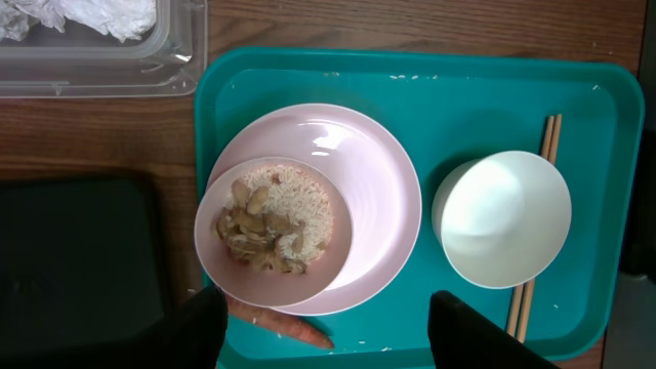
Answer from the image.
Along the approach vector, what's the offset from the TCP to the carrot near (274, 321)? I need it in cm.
13.9 cm
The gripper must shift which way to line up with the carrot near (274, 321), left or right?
Left
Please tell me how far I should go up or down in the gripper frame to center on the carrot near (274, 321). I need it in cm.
16.4 cm down
